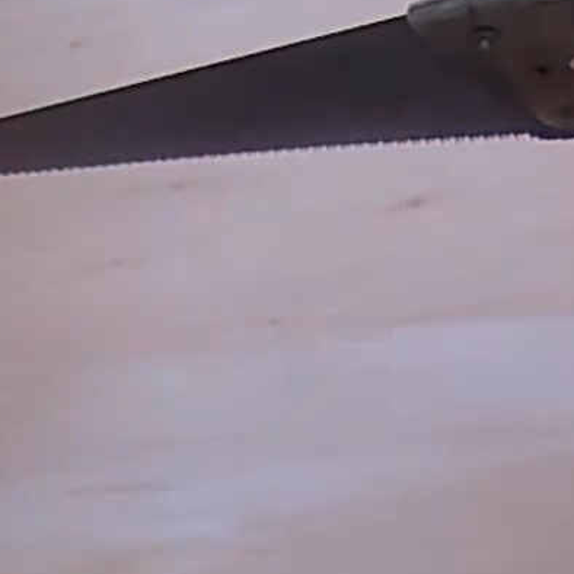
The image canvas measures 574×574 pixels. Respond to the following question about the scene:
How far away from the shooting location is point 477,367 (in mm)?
783

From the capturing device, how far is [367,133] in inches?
22.50

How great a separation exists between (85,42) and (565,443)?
19.23 inches

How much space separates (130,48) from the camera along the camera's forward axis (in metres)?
0.84

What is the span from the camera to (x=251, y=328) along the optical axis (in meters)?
0.78

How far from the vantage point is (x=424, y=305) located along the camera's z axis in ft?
2.61

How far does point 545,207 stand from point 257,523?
33.2 cm

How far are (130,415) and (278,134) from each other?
27.4cm

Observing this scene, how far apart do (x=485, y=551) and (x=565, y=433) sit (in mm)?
106

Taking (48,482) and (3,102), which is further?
(3,102)

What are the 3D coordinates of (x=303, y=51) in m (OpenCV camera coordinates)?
(0.008, -0.116, 0.508)

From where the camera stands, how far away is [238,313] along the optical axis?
0.78 meters

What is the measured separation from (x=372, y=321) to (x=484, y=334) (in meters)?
0.09

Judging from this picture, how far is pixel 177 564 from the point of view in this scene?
28.57 inches

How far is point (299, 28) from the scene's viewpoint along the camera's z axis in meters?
0.86

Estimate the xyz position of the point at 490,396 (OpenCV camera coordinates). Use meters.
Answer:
(0.151, 0.082, 0.778)

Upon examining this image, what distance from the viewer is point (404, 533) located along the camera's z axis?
2.448ft

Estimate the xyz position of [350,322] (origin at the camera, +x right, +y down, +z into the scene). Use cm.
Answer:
(4.8, 2.7, 78.6)
